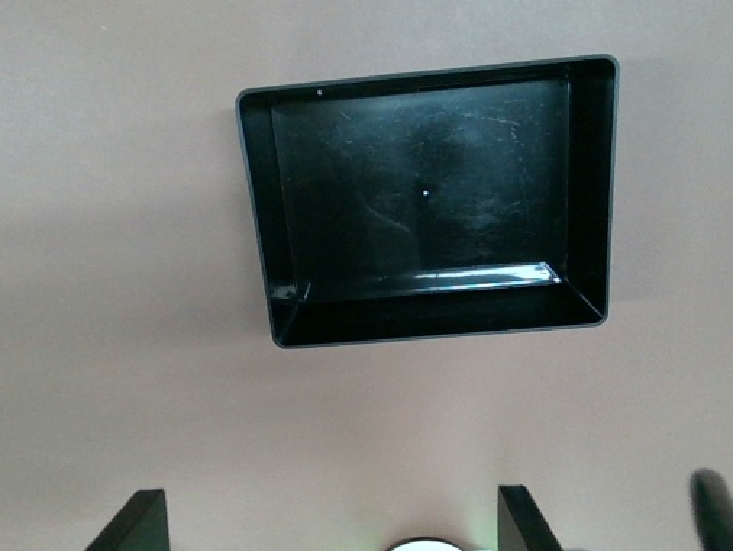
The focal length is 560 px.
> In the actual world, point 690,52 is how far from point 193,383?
Approximately 0.642 m.
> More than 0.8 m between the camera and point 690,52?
No.
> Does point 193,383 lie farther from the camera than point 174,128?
Yes.
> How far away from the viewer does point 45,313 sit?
Approximately 0.659 m.
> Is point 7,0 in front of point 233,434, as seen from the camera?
Yes.
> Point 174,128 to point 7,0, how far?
Approximately 0.197 m.
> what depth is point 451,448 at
Approximately 0.687 m.
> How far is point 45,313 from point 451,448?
Approximately 0.513 m.
